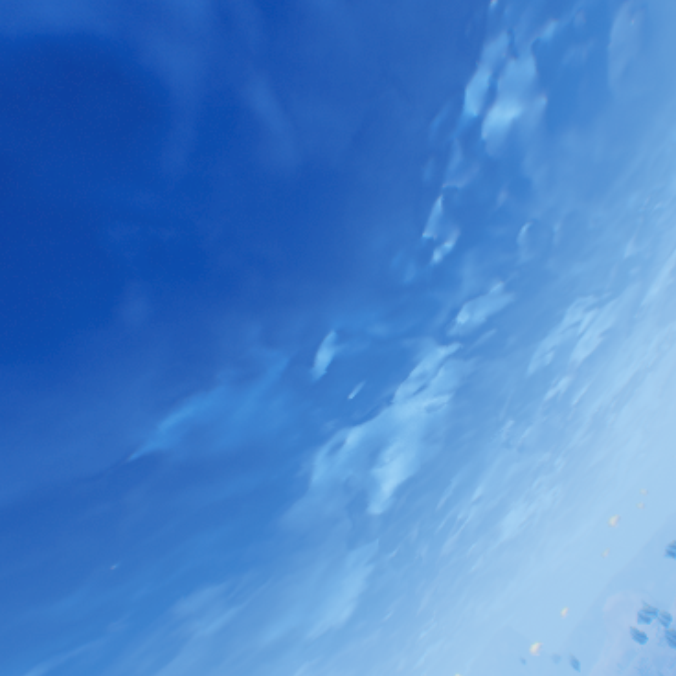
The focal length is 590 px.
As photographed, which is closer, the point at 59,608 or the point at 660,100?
the point at 59,608

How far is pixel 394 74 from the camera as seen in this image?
1048 cm

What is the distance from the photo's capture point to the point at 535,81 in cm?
1302

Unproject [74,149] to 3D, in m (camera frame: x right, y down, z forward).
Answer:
(-3.08, -2.16, 7.95)

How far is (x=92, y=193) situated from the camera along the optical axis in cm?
833

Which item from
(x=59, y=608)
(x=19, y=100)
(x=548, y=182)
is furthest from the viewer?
(x=548, y=182)

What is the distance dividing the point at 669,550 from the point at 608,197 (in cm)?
1125

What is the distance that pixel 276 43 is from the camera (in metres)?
8.90

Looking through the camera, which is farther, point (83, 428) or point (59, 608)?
point (59, 608)

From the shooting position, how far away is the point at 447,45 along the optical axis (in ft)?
35.8

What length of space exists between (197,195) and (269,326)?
9.96ft

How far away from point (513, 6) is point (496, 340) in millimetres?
9612

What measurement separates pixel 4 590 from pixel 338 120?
9930 mm

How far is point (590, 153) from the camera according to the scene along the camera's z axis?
1619 centimetres

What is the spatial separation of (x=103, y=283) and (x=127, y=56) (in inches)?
116

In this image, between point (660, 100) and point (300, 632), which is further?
point (300, 632)

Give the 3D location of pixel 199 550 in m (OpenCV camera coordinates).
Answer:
(-3.23, 5.09, 13.89)

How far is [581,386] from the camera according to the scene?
27.9m

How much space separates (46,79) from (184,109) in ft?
5.40

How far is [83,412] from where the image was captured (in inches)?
390

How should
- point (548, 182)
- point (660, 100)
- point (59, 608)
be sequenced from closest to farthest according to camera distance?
point (59, 608)
point (548, 182)
point (660, 100)

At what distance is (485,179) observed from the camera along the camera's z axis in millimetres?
13666

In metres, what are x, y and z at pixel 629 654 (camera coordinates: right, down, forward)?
(16.44, 17.92, 29.29)
